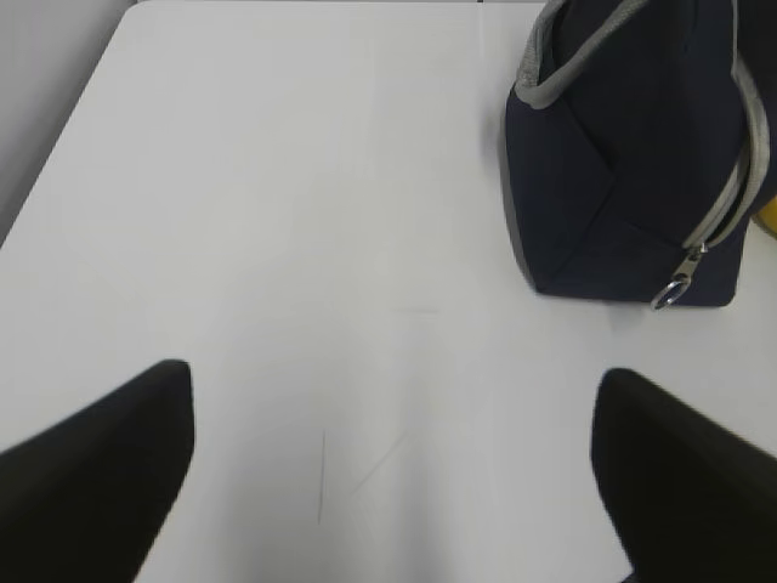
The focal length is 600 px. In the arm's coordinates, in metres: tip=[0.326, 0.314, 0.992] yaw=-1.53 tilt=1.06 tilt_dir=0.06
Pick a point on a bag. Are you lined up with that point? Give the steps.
Bag: pixel (637, 134)
Spot straight below the gripper: below the picture
Offset right in the picture ≈ 0.129 m
Offset up in the picture ≈ 0.215 m
Picture right, in the arm's axes = (cos(yaw), sin(yaw)) = (cos(-1.53), sin(-1.53)) = (0.041, -0.999)
Picture up, in the arm's axes = (-sin(yaw), cos(yaw)) = (0.999, 0.041)
Move = offset right × picture right + offset up × picture up = 0.129 × (0.041, -0.999) + 0.215 × (0.999, 0.041) = (0.220, -0.120) m
Goal = tip + move = (0.326, 0.314) + (0.220, -0.120) = (0.546, 0.194) m
Length of the move = √(0.220² + (-0.120)²) = 0.251 m
Lined up (within 0.02 m)? 0.251 ≥ 0.02, so no
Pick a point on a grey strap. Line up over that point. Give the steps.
Grey strap: pixel (536, 94)
Spot straight below the gripper: below the picture
Offset right in the picture ≈ 0.091 m
Offset up in the picture ≈ 0.301 m
Picture right, in the arm's axes = (cos(yaw), sin(yaw)) = (cos(-1.53), sin(-1.53)) = (0.041, -0.999)
Picture up, in the arm's axes = (-sin(yaw), cos(yaw)) = (0.999, 0.041)
Move = offset right × picture right + offset up × picture up = 0.091 × (0.041, -0.999) + 0.301 × (0.999, 0.041) = (0.304, -0.079) m
Goal = tip + move = (0.326, 0.314) + (0.304, -0.079) = (0.630, 0.235) m
Length of the move = √(0.304² + (-0.079)²) = 0.314 m
Already lined up (within 0.02 m)? 0.314 ≥ 0.02, so no
